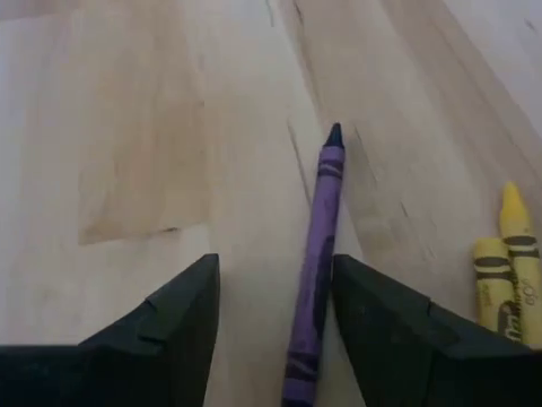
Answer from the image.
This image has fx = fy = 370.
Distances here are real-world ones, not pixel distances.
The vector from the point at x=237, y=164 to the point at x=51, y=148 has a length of 71 mm.
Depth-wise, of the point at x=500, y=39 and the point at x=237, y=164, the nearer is the point at x=237, y=164.
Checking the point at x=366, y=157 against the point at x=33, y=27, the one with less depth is the point at x=366, y=157.
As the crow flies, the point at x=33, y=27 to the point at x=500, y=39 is 204 mm.
